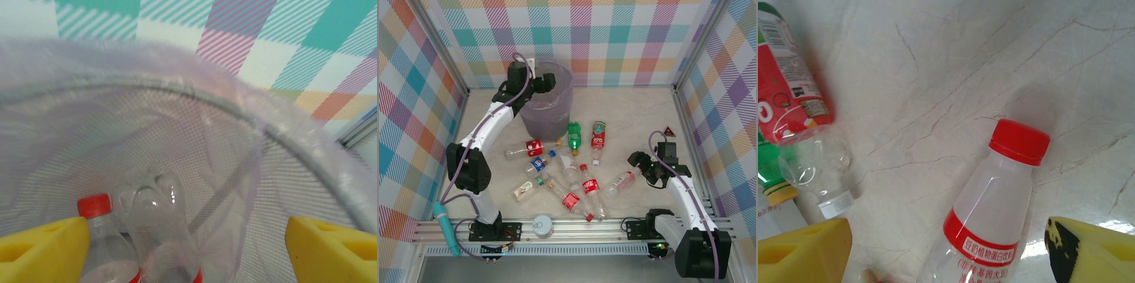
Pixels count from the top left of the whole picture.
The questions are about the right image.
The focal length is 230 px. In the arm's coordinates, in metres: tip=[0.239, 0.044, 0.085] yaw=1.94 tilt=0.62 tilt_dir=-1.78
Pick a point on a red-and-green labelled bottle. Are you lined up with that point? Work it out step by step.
Red-and-green labelled bottle: pixel (787, 88)
Where the gripper would land if lowered straight down: (983, 198)
Error right in the picture ≈ -0.178 m
Error up in the picture ≈ 0.068 m
Picture right, in the arm's axes = (cos(yaw), sin(yaw)) = (cos(1.94), sin(1.94)) = (-0.361, 0.933)
Picture up, in the arm's axes = (-sin(yaw), cos(yaw)) = (-0.933, -0.361)
Move = error right × picture right + error up × picture up = -0.178 × (-0.361, 0.933) + 0.068 × (-0.933, -0.361) = (0.001, -0.191) m
Goal = tip + move = (0.239, 0.044) + (0.001, -0.191) = (0.240, -0.147) m
Length of the move = √(0.001² + (-0.191)²) = 0.191 m
Lined up (within 0.02 m)? 0.191 ≥ 0.02, so no
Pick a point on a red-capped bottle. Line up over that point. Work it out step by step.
Red-capped bottle: pixel (993, 224)
Where the gripper would land if lowered straight down: (983, 198)
Error right in the picture ≈ 0.007 m
Error up in the picture ≈ -0.013 m
Picture right, in the arm's axes = (cos(yaw), sin(yaw)) = (cos(1.94), sin(1.94)) = (-0.361, 0.933)
Picture up, in the arm's axes = (-sin(yaw), cos(yaw)) = (-0.933, -0.361)
Move = error right × picture right + error up × picture up = 0.007 × (-0.361, 0.933) + (-0.013) × (-0.933, -0.361) = (0.010, 0.011) m
Goal = tip + move = (0.239, 0.044) + (0.010, 0.011) = (0.249, 0.055) m
Length of the move = √(0.010² + 0.011²) = 0.015 m
Already lined up (within 0.02 m)? 0.015 < 0.02, so yes
